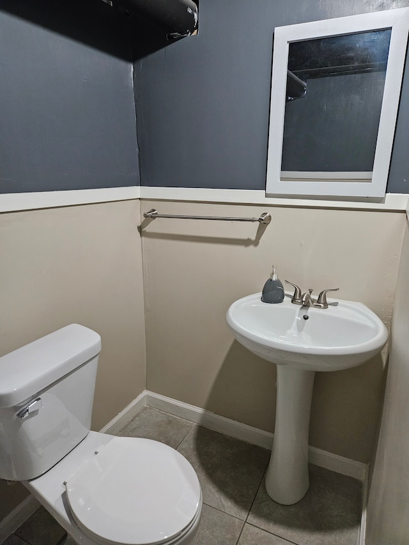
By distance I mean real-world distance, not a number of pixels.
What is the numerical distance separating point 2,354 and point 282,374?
1.03 metres

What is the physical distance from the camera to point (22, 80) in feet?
3.72

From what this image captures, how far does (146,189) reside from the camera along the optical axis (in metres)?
1.72

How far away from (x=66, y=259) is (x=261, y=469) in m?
1.32

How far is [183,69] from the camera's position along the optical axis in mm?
1490

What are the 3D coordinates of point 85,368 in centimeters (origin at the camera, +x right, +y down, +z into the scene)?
(-42, 34, 119)

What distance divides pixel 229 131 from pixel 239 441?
1.53 metres

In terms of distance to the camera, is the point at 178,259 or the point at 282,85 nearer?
the point at 282,85

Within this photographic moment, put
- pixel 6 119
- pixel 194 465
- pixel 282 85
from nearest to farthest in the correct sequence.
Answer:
1. pixel 6 119
2. pixel 282 85
3. pixel 194 465

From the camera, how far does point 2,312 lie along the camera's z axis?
117 centimetres

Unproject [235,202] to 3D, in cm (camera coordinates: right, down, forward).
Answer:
(14, -31, 152)

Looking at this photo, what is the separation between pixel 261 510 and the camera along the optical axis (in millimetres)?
1429

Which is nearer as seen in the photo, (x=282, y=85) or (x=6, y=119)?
(x=6, y=119)

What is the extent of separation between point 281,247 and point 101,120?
946mm

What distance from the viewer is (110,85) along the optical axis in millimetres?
1479

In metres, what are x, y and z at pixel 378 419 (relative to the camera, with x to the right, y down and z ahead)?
(0.72, 0.61, 1.41)

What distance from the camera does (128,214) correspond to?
5.54ft

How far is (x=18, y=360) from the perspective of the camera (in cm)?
108

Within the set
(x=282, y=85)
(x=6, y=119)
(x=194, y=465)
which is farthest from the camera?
(x=194, y=465)

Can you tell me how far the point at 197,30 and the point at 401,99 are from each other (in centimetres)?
86

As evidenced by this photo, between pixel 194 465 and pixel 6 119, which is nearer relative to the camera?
pixel 6 119

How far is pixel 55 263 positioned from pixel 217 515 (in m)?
1.22

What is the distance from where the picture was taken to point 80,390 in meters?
1.19
